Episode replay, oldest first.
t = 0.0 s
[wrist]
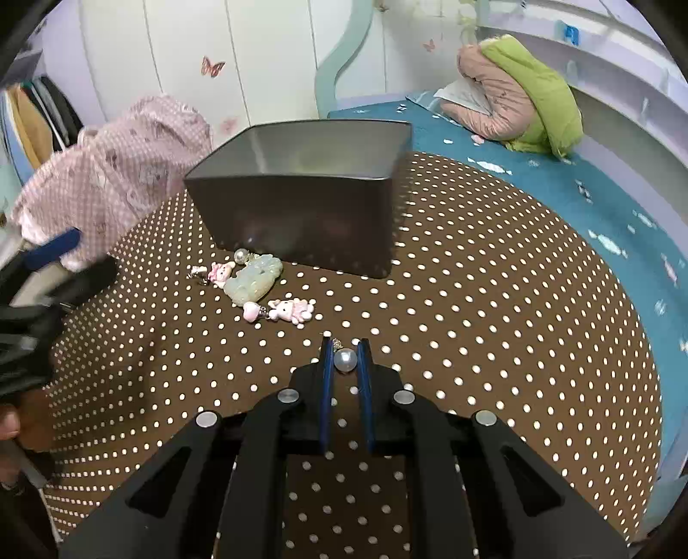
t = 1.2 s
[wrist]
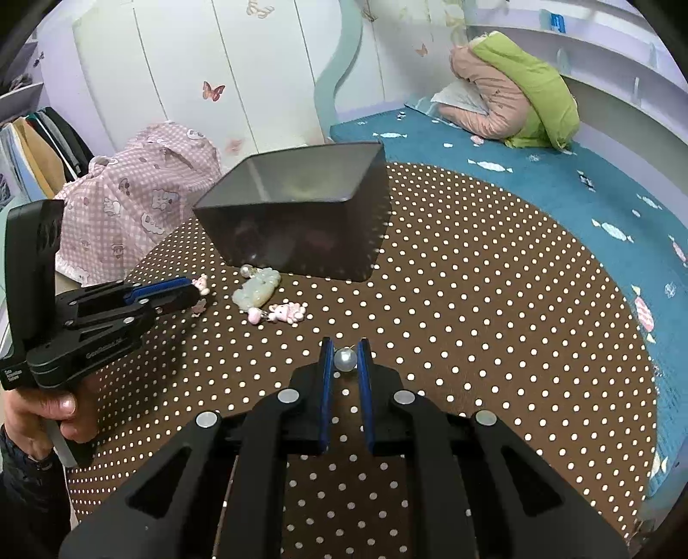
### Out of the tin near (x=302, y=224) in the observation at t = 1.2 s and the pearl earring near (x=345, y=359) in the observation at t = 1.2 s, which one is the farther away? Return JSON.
{"result": "tin"}

